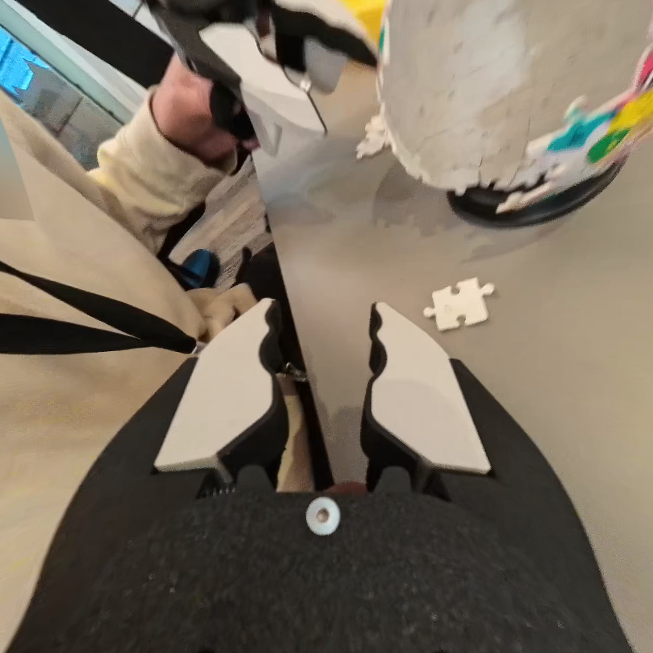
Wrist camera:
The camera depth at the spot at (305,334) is 9.0 inches.
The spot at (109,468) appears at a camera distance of 2.3 inches.
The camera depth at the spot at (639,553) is 4.1 inches.
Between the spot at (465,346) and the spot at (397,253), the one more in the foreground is the spot at (465,346).
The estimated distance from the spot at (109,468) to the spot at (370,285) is 7.2 inches.
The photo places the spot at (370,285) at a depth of 8.3 inches.
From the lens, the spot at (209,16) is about 6.9 inches away.
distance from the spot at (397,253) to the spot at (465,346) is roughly 3.4 inches
